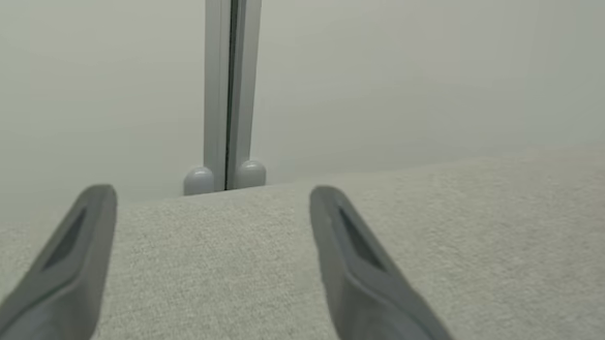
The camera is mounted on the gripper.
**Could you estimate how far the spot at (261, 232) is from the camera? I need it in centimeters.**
approx. 28.0 centimeters

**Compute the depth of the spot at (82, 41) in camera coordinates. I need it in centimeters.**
approx. 48.9 centimeters

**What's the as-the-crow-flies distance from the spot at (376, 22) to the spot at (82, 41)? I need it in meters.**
approx. 0.348 meters

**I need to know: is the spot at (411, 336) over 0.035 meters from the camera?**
yes

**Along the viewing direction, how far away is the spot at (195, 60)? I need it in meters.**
approx. 0.553 meters

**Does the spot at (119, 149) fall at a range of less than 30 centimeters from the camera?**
no

